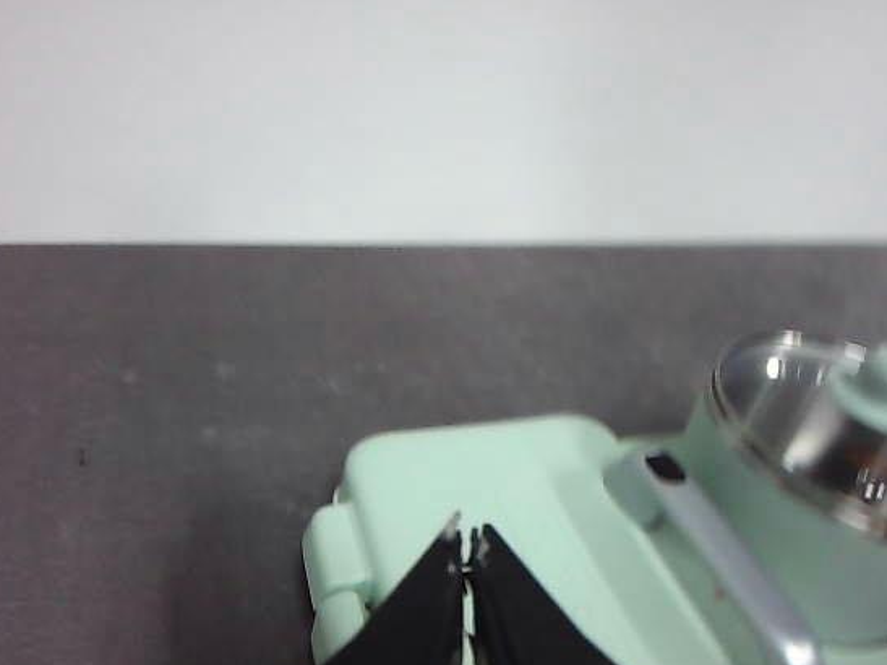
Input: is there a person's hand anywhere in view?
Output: No, there's no hand in view.
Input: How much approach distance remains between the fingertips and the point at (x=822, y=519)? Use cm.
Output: 19.6 cm
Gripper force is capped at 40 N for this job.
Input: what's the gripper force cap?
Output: 40 N
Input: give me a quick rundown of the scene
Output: A mint green appliance-like object with rounded edges sits on a dark surface, with a pale wall behind. To the right is a rounded mint container with a shiny metallic top and a green piece on it. Dark gripper fingers reach in from the bottom.
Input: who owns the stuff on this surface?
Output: Can't tell from the photo.
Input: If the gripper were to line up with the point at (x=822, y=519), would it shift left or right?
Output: right
